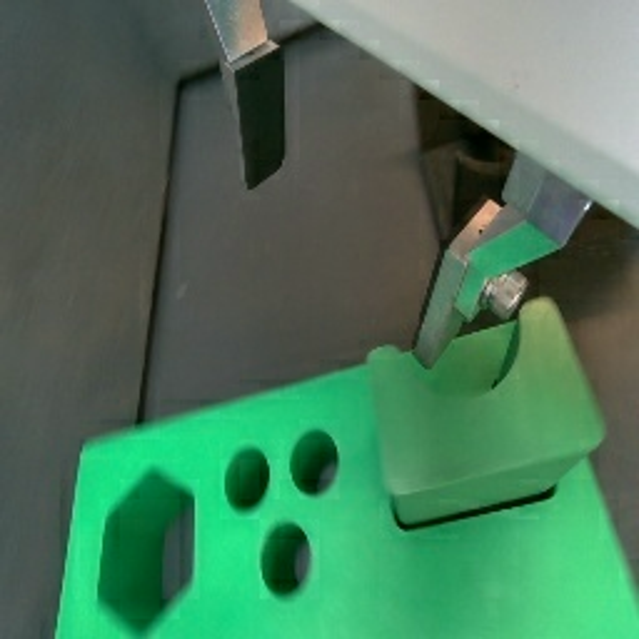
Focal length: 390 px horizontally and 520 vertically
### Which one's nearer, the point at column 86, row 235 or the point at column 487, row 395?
Going with the point at column 487, row 395.

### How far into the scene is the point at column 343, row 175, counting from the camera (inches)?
The depth is 11.6 in.

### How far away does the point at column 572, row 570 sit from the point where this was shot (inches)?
Estimated at 5.3 in.

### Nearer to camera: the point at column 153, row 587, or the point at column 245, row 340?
The point at column 153, row 587 is the nearer one.

